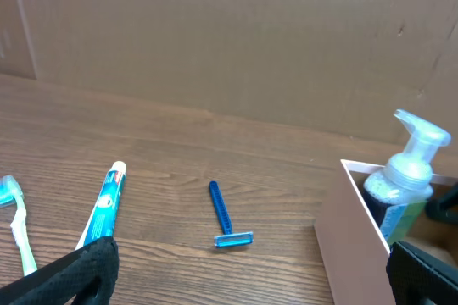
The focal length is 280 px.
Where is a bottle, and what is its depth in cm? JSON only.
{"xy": [396, 185], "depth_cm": 26.9}
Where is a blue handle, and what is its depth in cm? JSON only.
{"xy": [219, 204], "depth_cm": 35.0}
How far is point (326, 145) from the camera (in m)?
0.575
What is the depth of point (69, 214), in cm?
30.1
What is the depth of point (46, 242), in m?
0.267
